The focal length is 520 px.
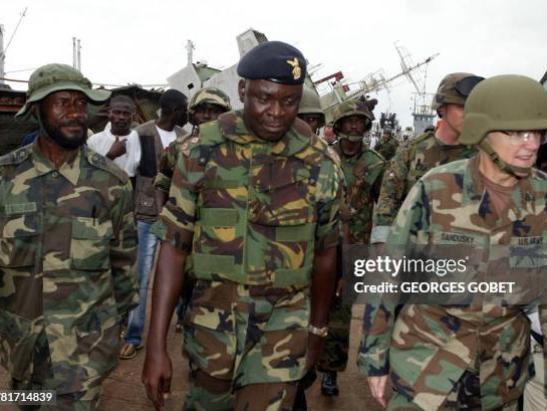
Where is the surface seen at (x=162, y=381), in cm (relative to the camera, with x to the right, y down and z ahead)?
(-47, 74, 223)

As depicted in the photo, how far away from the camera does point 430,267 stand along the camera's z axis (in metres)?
2.14

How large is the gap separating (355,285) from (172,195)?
3.53 feet

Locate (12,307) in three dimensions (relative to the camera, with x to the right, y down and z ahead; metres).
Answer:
(-1.27, 0.50, 2.58)

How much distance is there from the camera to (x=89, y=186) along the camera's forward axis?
105 inches

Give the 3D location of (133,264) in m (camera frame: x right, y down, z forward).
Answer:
(-0.77, 0.33, 2.92)

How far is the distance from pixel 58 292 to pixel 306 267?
1198 millimetres

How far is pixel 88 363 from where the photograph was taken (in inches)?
102

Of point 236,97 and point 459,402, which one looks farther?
point 236,97

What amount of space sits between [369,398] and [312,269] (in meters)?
2.30

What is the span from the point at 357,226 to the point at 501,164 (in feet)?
8.94

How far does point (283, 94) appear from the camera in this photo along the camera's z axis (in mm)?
2269

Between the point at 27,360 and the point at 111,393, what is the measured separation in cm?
189

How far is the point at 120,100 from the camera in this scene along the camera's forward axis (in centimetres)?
536

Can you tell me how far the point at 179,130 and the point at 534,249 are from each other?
3.91m

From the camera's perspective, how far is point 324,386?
14.2ft

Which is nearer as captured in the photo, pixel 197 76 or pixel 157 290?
pixel 157 290

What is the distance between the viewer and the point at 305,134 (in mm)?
2505

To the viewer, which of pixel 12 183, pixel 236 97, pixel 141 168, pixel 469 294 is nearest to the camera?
pixel 469 294

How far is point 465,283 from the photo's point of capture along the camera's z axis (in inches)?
82.0

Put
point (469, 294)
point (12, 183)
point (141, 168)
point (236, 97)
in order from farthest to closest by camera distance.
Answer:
1. point (236, 97)
2. point (141, 168)
3. point (12, 183)
4. point (469, 294)

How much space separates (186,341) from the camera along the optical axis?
8.01ft

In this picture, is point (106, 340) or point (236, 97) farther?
point (236, 97)
